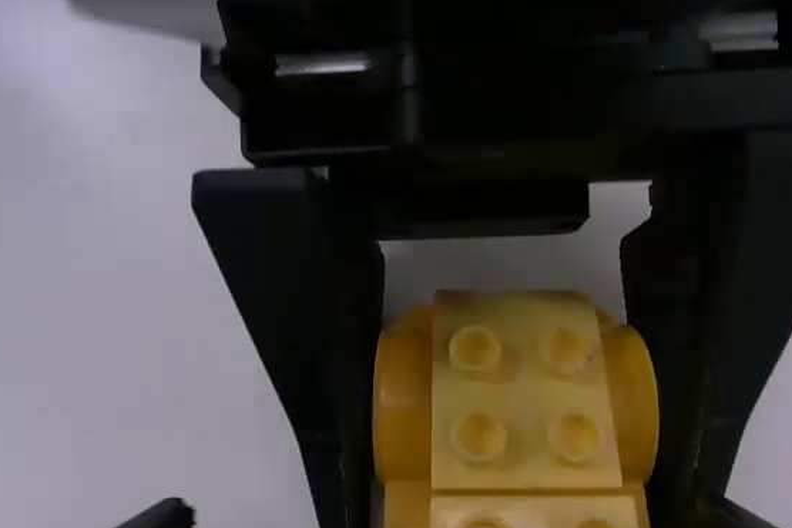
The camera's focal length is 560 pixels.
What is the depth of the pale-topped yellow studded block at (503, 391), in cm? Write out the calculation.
Physical size ≈ 3.1 cm
Edges: (432, 391), (607, 391)
Size in pixels = 607 - 432 = 175 px
Distance = focal length · physical size / size in pixels = 560 · 3.1 / 175 = 9.9 cm
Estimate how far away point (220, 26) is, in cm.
6.8
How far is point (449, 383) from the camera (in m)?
0.10
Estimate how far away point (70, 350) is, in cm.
14.9
